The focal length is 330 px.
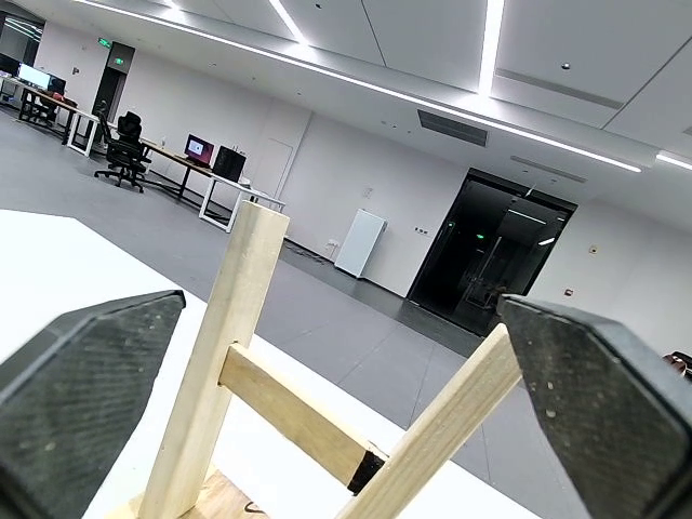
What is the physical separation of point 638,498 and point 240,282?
0.648 ft

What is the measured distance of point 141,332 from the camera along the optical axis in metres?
0.075

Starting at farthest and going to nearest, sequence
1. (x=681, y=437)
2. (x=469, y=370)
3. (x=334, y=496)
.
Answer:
(x=334, y=496) > (x=469, y=370) > (x=681, y=437)

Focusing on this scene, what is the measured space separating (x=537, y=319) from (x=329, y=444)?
147mm

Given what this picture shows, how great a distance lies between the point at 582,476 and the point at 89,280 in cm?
63.4

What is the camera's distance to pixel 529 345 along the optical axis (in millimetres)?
81

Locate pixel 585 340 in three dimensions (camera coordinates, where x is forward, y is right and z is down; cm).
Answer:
(6.2, 4.6, 1.1)

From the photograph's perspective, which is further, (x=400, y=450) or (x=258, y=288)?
(x=258, y=288)

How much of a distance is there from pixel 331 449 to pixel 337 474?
0.013m

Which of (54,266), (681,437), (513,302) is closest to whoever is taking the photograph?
(681,437)

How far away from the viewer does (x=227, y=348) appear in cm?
21.5

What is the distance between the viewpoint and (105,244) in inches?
26.47

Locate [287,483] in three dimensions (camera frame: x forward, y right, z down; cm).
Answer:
(31.0, -5.4, 19.3)

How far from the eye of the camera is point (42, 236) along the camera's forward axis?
1.911 ft

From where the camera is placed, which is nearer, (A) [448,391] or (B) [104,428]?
(B) [104,428]

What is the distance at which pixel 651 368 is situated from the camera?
5.3 centimetres

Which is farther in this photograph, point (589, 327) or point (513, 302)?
point (513, 302)

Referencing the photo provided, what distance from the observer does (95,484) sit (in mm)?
62

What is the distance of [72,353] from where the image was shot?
0.055 metres

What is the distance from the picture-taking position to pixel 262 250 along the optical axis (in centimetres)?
21.9

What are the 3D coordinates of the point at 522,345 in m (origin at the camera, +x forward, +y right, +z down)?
(0.084, 0.045, 0.017)

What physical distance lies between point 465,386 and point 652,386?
0.111 meters
